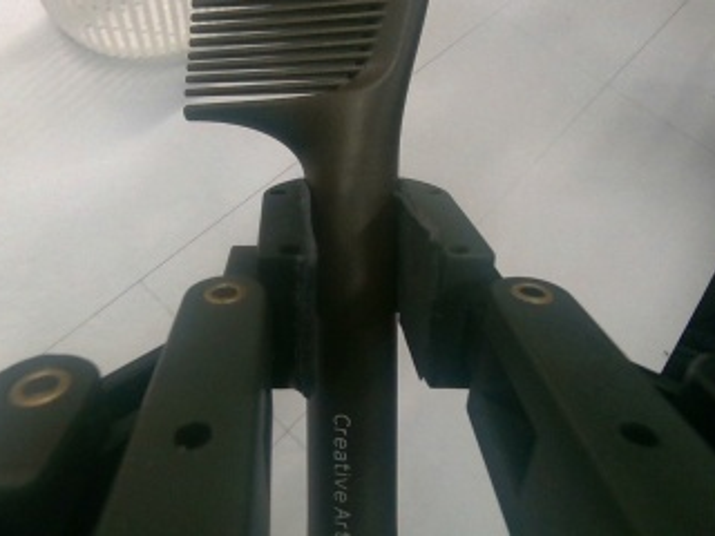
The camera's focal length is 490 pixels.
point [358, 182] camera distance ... 9.4 cm
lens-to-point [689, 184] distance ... 30.3 cm
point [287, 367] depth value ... 8.6 cm
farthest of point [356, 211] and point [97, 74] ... Point [97, 74]
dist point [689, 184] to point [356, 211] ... 28.9 cm
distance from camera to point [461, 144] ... 28.4 cm
